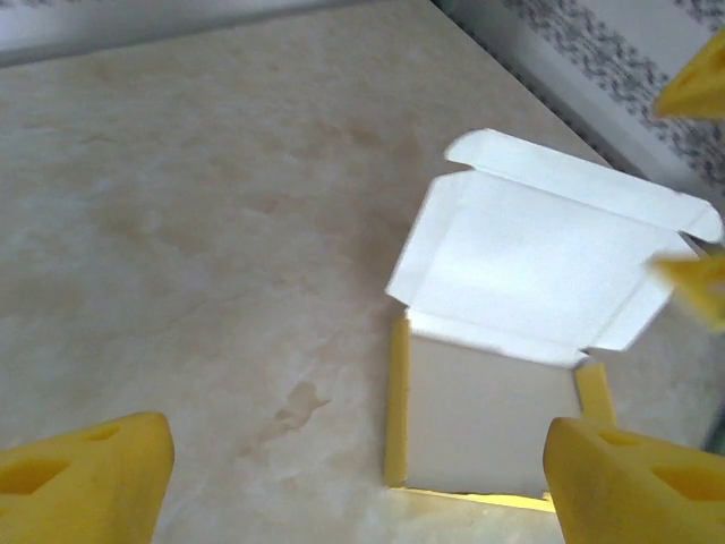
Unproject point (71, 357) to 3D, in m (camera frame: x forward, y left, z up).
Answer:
(0.316, 0.203, -0.059)

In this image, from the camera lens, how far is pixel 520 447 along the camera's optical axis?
383 mm

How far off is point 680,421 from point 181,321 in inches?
19.35

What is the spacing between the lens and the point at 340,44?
23.80 inches

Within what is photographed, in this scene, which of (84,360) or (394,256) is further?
(394,256)

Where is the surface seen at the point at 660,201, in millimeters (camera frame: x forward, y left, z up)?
(332, -230, 56)

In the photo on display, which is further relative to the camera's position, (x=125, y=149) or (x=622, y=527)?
(x=125, y=149)

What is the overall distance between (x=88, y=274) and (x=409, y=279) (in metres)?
0.256

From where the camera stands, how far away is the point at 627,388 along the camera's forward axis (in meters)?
0.451

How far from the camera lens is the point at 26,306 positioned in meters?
0.323

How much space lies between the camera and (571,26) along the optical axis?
26.75 inches

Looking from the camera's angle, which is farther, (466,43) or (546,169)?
(466,43)

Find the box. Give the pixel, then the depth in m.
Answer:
(487, 408), 0.393 m

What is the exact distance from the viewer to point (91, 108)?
429mm

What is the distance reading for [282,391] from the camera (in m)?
0.348

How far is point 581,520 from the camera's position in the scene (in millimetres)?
80

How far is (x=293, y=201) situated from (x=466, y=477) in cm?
29.4

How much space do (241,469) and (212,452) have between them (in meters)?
0.024
